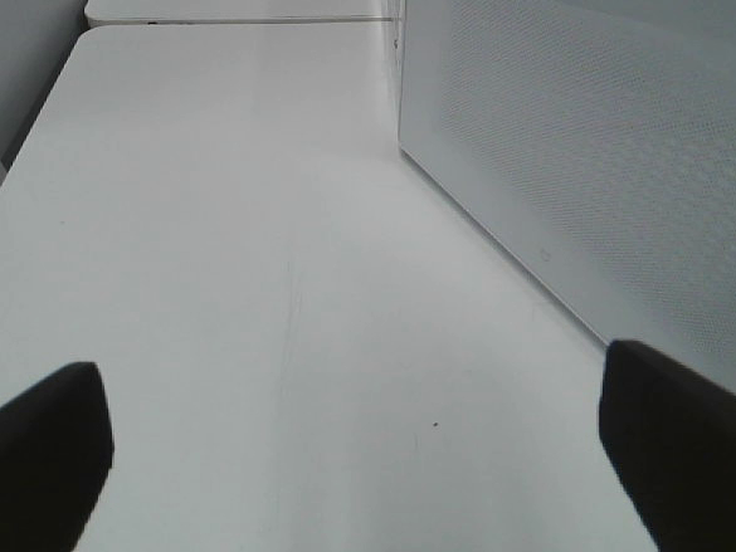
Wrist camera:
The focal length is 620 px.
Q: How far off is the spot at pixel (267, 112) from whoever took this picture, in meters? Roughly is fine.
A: It's 0.60m away.
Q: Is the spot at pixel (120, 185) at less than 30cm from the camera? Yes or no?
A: No
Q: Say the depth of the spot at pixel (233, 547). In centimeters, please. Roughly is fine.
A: It's about 34cm away.
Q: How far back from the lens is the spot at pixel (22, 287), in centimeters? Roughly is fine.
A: Looks like 46cm.
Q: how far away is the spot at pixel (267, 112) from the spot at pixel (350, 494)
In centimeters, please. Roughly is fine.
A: Approximately 38cm.
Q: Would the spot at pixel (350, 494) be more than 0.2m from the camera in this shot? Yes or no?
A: Yes
